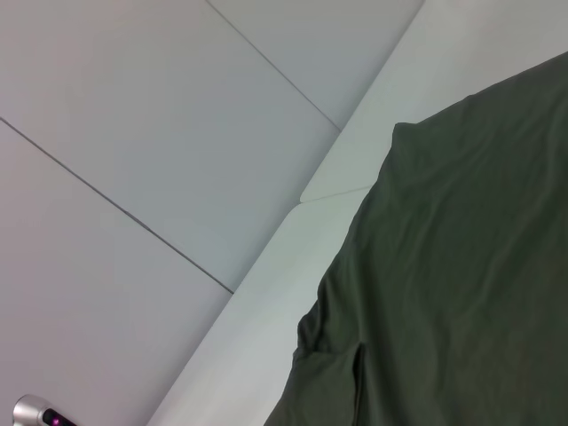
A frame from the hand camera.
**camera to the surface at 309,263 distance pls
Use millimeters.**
It's 784 millimeters away.

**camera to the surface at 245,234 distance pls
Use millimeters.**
It's 998 millimeters away.

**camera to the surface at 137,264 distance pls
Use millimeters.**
It's 912 millimeters away.

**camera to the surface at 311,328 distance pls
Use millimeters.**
It's 609 millimeters away.

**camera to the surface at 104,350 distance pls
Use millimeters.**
It's 883 millimeters away.

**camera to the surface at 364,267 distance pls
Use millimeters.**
It's 620 millimeters away.

